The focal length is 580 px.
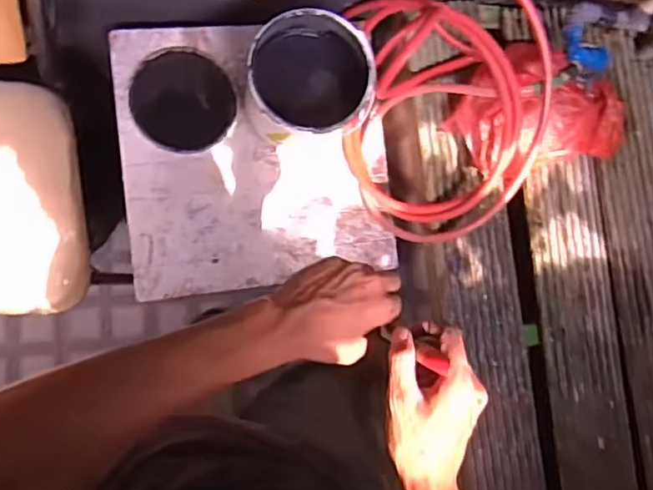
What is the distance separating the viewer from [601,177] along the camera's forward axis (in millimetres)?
1030

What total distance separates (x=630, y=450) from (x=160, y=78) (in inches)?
40.34

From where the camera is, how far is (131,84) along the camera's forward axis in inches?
37.27

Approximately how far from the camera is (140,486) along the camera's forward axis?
42.2 cm

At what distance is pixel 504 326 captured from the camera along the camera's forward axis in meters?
1.000

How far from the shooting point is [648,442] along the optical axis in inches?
40.53

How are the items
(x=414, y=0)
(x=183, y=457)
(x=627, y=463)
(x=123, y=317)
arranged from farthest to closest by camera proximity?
(x=123, y=317) → (x=627, y=463) → (x=414, y=0) → (x=183, y=457)

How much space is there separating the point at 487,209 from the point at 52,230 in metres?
0.685

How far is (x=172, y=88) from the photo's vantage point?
96.5cm

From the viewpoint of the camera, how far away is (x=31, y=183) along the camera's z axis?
2.889 ft

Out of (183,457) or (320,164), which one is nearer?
(183,457)

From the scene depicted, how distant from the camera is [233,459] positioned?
1.476ft

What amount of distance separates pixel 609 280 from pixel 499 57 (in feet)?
1.495

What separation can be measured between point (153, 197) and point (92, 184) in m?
0.435

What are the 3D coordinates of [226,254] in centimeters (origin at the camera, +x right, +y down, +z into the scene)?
(-16.9, 1.4, 98.7)

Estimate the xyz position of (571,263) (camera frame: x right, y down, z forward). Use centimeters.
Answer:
(42.8, 3.1, 102.4)

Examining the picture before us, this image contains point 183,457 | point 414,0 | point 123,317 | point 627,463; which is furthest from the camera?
point 123,317

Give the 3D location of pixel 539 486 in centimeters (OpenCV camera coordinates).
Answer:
(36.1, 40.7, 100.9)

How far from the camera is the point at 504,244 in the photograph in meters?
0.999

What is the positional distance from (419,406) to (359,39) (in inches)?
21.90

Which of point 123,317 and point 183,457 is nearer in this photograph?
point 183,457

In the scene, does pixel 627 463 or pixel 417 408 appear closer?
pixel 417 408

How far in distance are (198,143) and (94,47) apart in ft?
0.989
